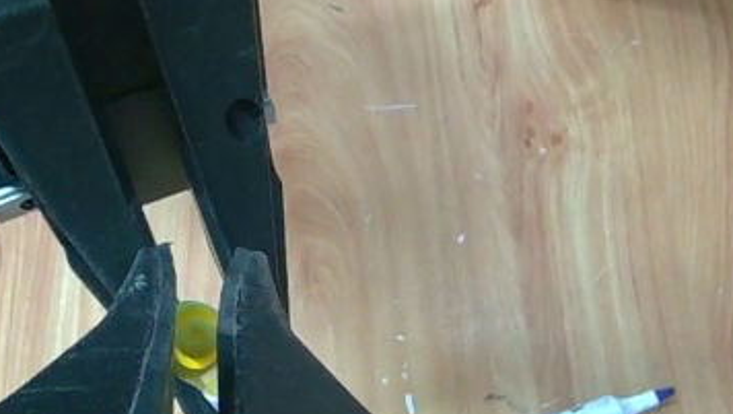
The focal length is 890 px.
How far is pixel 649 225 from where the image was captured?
1.183 ft

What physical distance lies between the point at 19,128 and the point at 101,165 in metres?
0.018

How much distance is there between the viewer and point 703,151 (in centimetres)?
36.8

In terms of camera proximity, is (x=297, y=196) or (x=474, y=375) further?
(x=297, y=196)

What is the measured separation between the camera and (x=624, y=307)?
0.350 m

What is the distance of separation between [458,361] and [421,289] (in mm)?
33

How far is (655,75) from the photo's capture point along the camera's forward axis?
0.385 m

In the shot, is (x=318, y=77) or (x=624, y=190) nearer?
(x=624, y=190)

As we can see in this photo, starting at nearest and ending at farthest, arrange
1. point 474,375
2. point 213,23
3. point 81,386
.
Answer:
point 81,386 < point 213,23 < point 474,375

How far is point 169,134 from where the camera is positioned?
0.202 meters

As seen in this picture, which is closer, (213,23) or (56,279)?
(213,23)

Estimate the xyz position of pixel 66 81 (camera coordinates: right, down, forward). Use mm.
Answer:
(-55, -23, 157)

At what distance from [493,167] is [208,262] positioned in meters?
0.130

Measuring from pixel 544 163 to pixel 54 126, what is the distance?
0.253 metres

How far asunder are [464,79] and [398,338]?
12.0 centimetres

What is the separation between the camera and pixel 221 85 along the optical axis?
0.564ft

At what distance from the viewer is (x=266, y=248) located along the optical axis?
18.7 cm

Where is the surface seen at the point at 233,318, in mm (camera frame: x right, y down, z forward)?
(-17, 14, 109)

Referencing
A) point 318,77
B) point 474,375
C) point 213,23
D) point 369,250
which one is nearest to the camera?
point 213,23

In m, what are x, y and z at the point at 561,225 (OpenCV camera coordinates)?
(0.076, 0.007, 0.367)

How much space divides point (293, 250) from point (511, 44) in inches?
5.26

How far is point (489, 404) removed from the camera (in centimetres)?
34.4

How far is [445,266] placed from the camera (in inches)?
14.51
